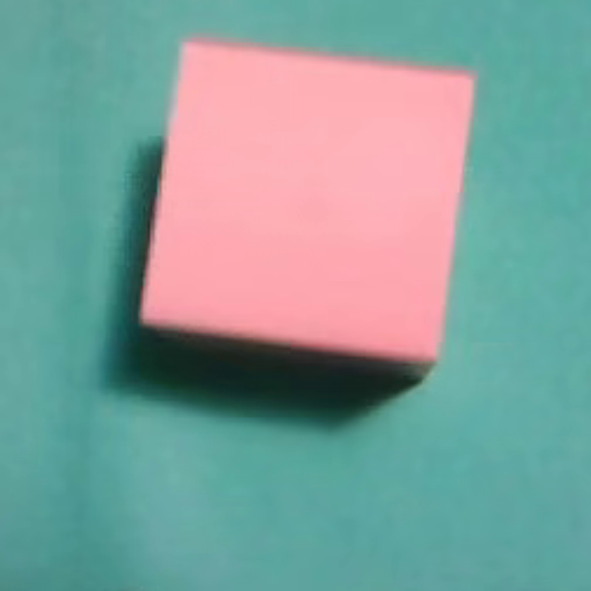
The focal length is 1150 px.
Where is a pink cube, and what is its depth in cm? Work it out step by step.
Pixel: (306, 221)
Endpoints: (161, 184), (454, 222)
Span in the image = √((454 − 161)² + (222 − 184)²) = 295 px
Physical span ≈ 3.1 cm
Depth = focal length × physical span ÷ span in the image = 1150 × 3.1 ÷ 295 = 12.1 cm
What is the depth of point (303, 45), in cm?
15.1
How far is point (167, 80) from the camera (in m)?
0.152
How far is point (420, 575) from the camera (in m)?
0.143
